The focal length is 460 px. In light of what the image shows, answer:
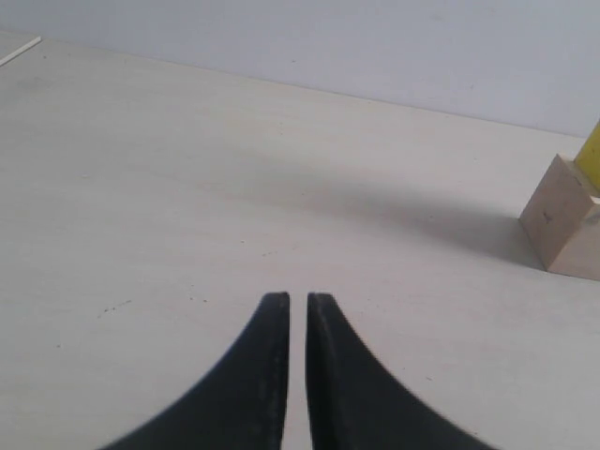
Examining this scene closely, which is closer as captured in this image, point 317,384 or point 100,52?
point 317,384

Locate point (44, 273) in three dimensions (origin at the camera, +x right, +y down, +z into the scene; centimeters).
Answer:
(-17.7, 4.8, 32.5)

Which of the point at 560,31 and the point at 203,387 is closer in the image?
the point at 203,387

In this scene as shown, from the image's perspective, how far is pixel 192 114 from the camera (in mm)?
541

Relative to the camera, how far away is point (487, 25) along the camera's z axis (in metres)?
0.59

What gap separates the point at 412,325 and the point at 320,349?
270 millimetres

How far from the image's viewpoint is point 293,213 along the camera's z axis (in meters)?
0.42

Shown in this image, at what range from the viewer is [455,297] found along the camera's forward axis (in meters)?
0.37

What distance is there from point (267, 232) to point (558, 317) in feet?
0.81

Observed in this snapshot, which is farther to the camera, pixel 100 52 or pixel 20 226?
pixel 100 52

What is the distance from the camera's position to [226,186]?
441mm

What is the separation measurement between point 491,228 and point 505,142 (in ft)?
0.70

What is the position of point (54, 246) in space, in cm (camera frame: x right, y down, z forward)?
(-18.1, 3.1, 34.6)

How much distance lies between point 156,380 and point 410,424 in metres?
0.25

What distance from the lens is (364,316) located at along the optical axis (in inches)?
13.41

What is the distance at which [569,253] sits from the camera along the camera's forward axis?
1.325ft

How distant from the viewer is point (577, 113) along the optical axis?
657mm

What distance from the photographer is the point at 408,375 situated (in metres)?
0.31

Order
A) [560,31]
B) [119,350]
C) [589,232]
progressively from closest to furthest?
[119,350], [589,232], [560,31]

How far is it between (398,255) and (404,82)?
33.1cm

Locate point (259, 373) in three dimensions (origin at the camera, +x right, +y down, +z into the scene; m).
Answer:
(-0.007, 0.029, 0.078)

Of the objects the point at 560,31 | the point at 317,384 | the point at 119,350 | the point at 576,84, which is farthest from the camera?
the point at 576,84

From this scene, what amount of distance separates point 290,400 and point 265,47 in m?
0.48
